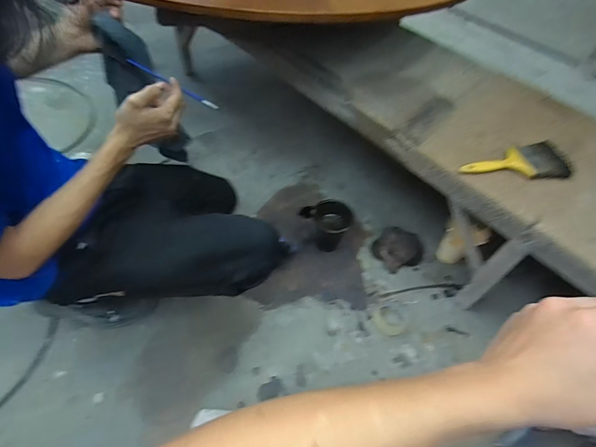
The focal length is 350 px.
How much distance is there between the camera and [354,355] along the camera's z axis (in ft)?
2.850

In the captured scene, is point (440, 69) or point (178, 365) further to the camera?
point (440, 69)

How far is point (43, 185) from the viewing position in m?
0.636

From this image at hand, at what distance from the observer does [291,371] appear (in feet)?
2.773

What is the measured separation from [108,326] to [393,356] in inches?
27.44

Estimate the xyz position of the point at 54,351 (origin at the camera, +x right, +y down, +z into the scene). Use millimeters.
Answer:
(-571, 301, 817)

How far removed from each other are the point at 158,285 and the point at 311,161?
2.687ft

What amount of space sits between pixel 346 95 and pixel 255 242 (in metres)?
0.491

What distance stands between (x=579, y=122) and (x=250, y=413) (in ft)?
3.651

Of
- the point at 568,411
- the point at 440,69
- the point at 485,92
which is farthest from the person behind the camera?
the point at 440,69

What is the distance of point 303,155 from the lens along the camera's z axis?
1305mm

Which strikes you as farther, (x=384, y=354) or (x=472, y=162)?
(x=384, y=354)

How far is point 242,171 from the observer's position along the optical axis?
1.308 metres

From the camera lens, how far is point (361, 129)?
0.893m

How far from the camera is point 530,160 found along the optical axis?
772 millimetres

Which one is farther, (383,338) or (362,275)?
(362,275)

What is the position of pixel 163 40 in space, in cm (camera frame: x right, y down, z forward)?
(-69.8, -95.3, 180.8)

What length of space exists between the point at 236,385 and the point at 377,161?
2.727 ft

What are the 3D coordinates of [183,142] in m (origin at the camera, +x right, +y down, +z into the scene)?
(-0.289, -0.206, 0.879)

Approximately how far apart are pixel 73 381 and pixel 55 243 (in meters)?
0.401

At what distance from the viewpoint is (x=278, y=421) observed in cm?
24.2

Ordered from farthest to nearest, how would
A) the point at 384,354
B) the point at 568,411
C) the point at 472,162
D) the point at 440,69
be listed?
the point at 440,69, the point at 384,354, the point at 472,162, the point at 568,411

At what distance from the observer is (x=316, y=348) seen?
2.905ft
